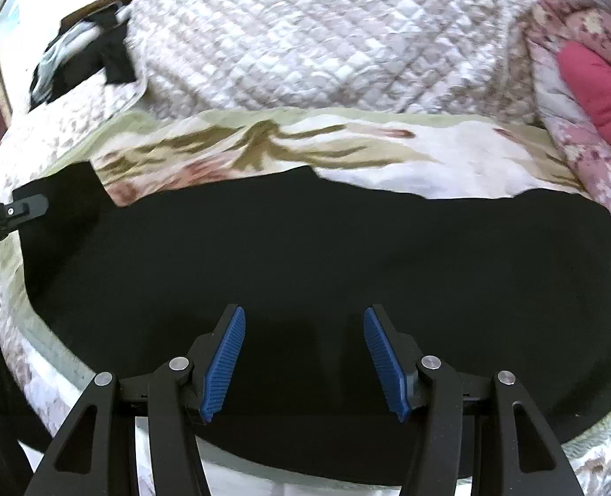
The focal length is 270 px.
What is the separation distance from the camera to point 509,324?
0.377 ft

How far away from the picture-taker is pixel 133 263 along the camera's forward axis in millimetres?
183

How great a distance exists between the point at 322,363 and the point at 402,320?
0.05 metres

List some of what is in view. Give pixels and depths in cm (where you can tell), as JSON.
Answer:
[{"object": "soft blanket", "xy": [392, 147], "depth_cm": 27.8}, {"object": "big quilt", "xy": [305, 37], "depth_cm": 38.9}, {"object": "pink flowery pillow", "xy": [590, 94]}]

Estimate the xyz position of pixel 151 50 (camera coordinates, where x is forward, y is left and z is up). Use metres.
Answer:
(0.419, 0.355, 0.456)

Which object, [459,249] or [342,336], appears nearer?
[342,336]

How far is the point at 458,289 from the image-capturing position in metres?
0.14

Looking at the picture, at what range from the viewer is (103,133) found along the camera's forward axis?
39.8 cm

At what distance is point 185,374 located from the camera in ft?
0.23

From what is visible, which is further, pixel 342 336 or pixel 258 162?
pixel 258 162

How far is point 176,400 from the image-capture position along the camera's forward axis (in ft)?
0.19

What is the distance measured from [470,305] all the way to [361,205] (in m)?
0.11

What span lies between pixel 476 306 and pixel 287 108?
0.42 metres

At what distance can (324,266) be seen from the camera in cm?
16.8

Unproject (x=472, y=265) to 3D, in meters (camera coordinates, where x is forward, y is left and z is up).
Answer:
(0.147, -0.106, -0.012)

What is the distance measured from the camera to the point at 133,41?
400 millimetres

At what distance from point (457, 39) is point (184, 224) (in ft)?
1.70

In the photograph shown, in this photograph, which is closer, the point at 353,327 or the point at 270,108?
the point at 353,327
